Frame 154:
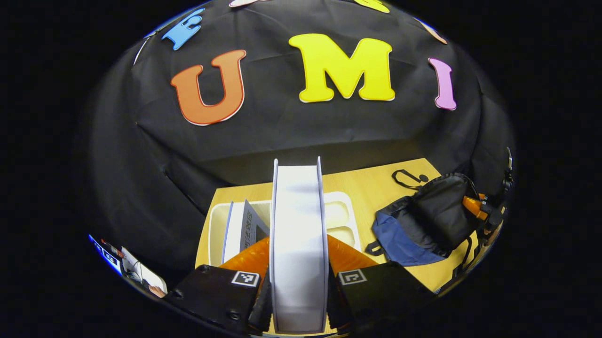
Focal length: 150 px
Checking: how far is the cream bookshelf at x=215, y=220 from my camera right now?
13.5 inches or so.

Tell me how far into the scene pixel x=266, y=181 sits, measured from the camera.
26.1 inches, roughly.

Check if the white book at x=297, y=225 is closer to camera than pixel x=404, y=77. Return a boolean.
true

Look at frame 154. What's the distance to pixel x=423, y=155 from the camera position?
It's 23.8 inches away.

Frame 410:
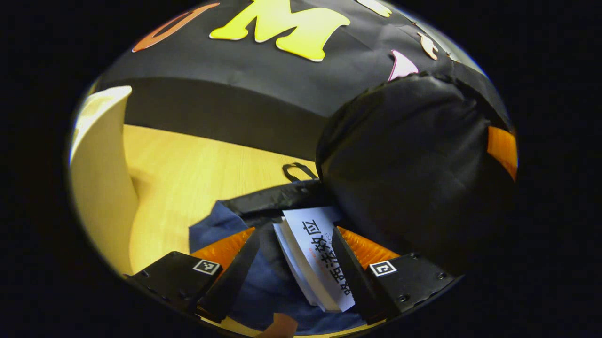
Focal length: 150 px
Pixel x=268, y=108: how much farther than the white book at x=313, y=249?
The gap is 9.0 inches.

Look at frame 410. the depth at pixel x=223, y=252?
Estimated at 3.4 inches.

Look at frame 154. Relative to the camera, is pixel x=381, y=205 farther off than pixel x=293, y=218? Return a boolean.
true

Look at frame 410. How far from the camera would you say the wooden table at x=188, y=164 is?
It's about 11.2 inches away.

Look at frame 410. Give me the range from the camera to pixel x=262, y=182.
Depth: 13.9 inches.

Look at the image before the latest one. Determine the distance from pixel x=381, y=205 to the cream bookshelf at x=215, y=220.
roughly 21.7 inches

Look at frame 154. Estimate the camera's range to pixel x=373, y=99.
Its depth is about 16.8 inches.

